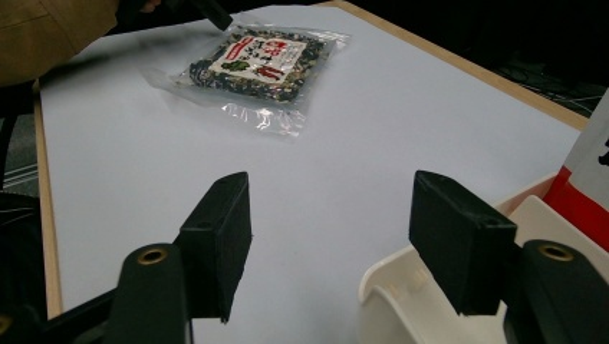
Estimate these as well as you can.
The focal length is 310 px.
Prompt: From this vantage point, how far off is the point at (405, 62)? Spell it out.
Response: forty-five centimetres

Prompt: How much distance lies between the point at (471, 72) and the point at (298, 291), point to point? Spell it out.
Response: forty-four centimetres

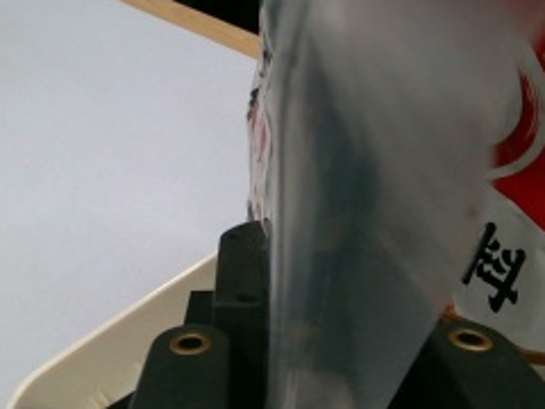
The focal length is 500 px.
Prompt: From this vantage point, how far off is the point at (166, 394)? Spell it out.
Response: six centimetres

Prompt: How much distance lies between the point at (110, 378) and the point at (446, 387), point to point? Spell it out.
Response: nineteen centimetres

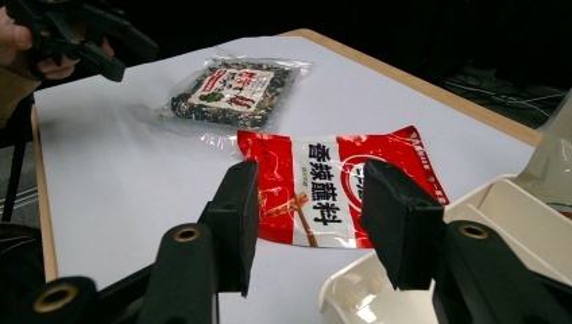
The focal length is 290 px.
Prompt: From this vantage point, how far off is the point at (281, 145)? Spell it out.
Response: thirty-four centimetres

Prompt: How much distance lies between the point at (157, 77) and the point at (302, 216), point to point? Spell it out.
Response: thirty-nine centimetres

